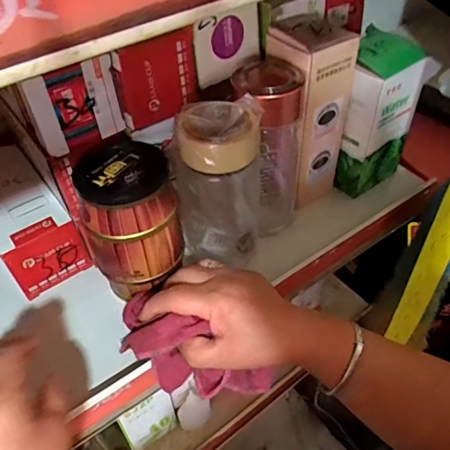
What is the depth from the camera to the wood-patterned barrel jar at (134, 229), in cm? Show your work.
Edges: (113, 138), (145, 289)
Actual size parallel to the image plane: about 13.6 cm
Size in the image = sqrt((145 - 113)^2 + (289 - 138)^2) = 154 px
Focal length: about 440 px
Distance from the camera = focal length * actual size / size in the image = 440 * 13.6 / 154 = 38.9 cm
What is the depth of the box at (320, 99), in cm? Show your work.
Edges: (309, 14), (309, 203)
Actual size parallel to the image plane: about 19.8 cm
Size in the image = 203 - 14 = 189 px
Distance from the camera = focal length * actual size / size in the image = 440 * 19.8 / 189 = 46.1 cm
